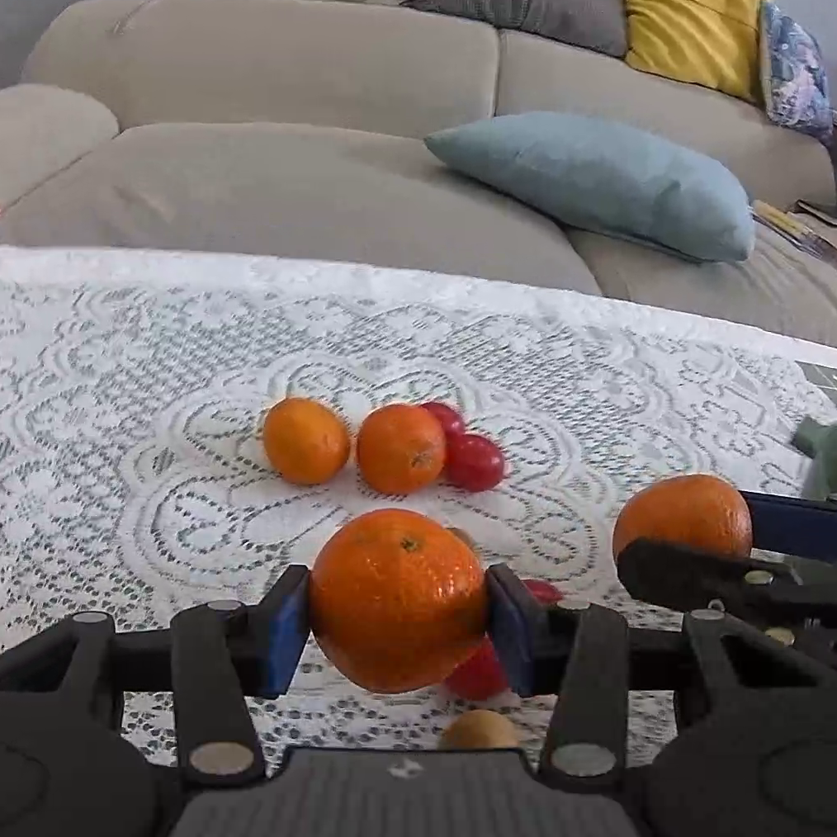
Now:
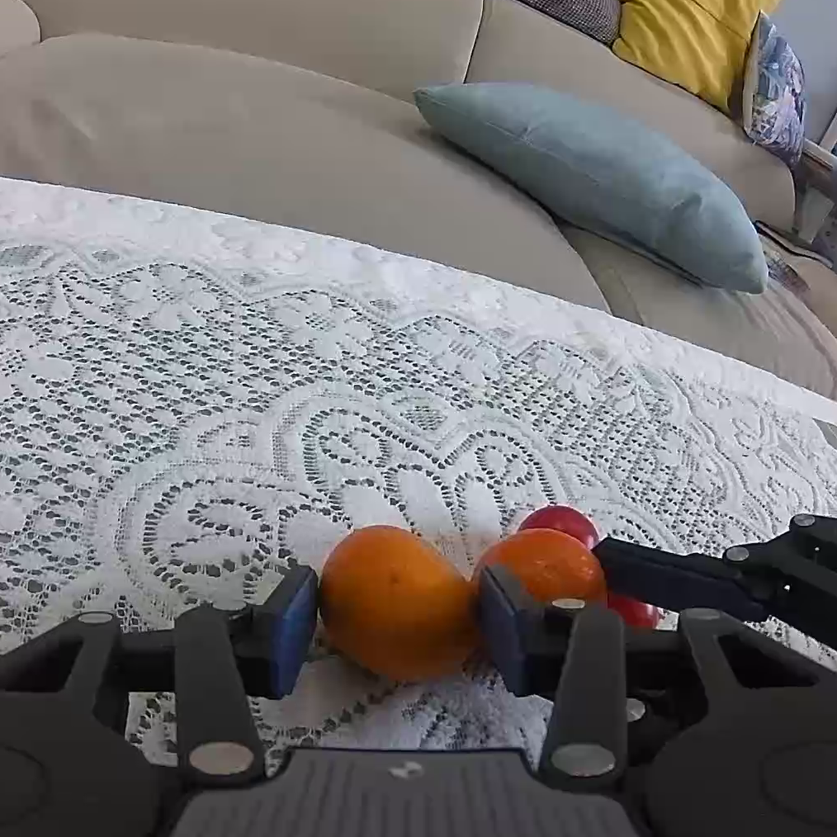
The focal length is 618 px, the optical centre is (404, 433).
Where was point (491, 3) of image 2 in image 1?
[505, 41]
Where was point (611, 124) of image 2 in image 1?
[597, 134]
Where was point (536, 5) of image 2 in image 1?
[546, 34]
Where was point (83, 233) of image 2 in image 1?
[160, 277]
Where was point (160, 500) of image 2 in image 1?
[196, 410]
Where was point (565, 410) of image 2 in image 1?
[499, 358]
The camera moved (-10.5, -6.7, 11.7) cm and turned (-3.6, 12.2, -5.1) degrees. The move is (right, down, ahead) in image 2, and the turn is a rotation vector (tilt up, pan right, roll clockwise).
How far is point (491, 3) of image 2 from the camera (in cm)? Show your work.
Match in image 1: (505, 41)
Lens distortion: too large to triangulate
Depth ≈ 94.7 cm
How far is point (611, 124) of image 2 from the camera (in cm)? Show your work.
Match in image 1: (597, 134)
Lens distortion: too large to triangulate
Depth ≈ 64.2 cm
